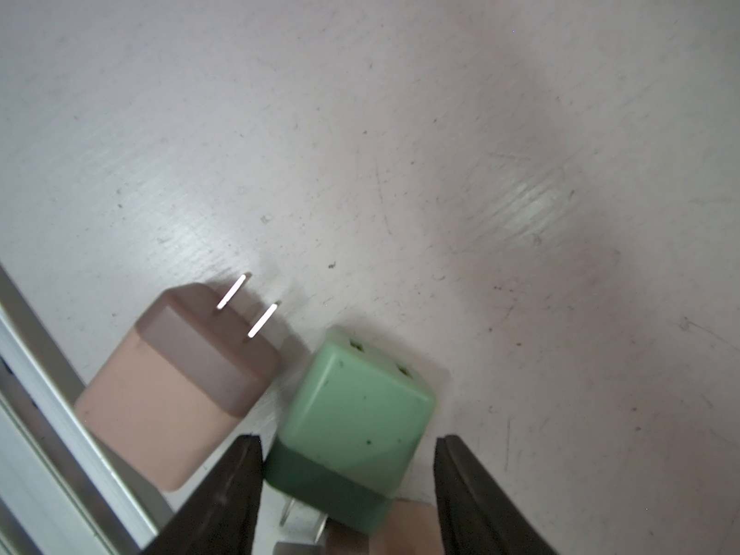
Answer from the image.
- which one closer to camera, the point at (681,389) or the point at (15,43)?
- The point at (15,43).
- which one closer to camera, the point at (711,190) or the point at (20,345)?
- The point at (20,345).
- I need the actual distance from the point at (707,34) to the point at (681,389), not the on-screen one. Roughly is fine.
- 5 inches.
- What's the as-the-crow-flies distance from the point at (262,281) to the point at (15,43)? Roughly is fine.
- 4 inches.
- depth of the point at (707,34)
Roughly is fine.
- 5 inches.
